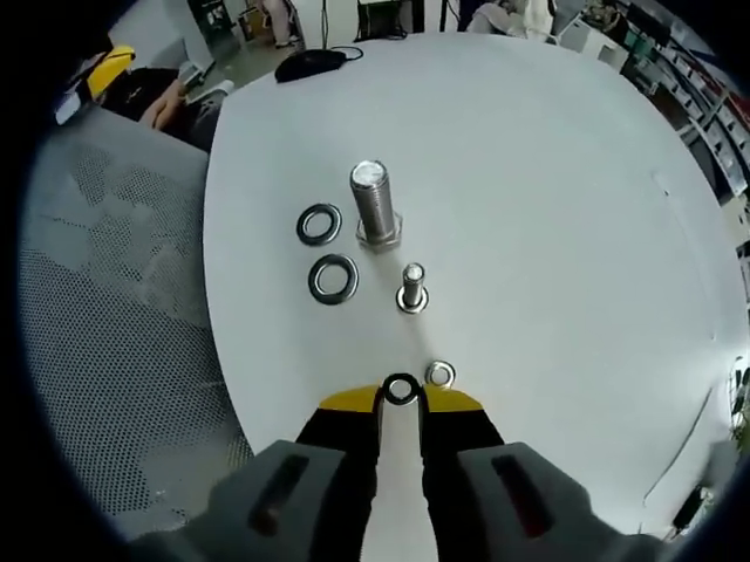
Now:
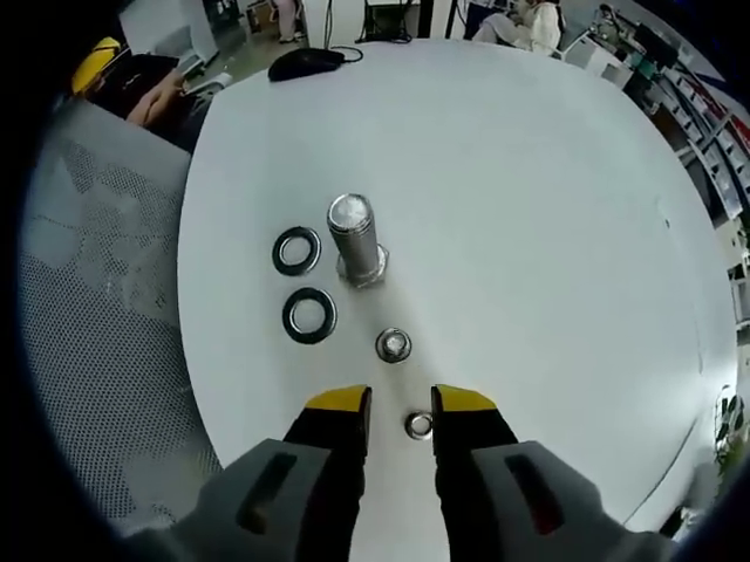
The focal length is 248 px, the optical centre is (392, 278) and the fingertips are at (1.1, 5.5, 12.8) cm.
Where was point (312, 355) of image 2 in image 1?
[337, 317]
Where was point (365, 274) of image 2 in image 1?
[383, 236]
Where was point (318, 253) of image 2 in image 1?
[338, 224]
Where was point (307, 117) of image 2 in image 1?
[317, 111]
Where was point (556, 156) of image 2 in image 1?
[551, 132]
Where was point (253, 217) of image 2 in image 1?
[274, 197]
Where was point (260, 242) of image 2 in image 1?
[284, 219]
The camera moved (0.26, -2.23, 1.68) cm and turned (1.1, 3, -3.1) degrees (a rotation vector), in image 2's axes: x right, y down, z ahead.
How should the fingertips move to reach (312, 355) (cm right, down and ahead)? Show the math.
Match in image 1: (337, 317)
Lens distortion: too large to triangulate
Depth: about 14.1 cm
Right of the camera: about -4.9 cm
Down from the camera: about 4.7 cm
Offset = (right, down, depth) - fingertips = (-4.9, 4.7, 14.1) - (1.1, 5.5, 12.8) = (-6.0, -0.8, 1.3) cm
Between the fingers? no
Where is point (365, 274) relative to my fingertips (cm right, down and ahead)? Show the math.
Match in image 1: (383, 236)
Lens distortion: small
Corrected for the turn = (383, 236) rotated by (-1.1, -3, 3.1) degrees = (372, 240)
Parallax in y = 240 - 274 = -34 px
Pixels from centre = 240 - 278 = -38 px
Depth = (focal length * move down - pixels from centre * move ahead) / parallax = (248 * (-2.23) - (-38) * 1.68) / (-34) = (-553.04 - (-63.84)) / (-34) = -489.2 / (-34) = 14.4 cm
Right of the camera = (x - centre x) * depth / focal length = (365 - 392) * 14.4 / 248 = -1.6 cm
Down from the camera = (y - centre y) * depth / focal length = (274 - 278) * 14.4 / 248 = -0.2 cm
Offset = (right, down, depth) - fingertips = (-1.6, -0.2, 14.4) - (1.1, 5.5, 12.8) = (-2.7, -5.7, 1.6) cm
Between the fingers? no
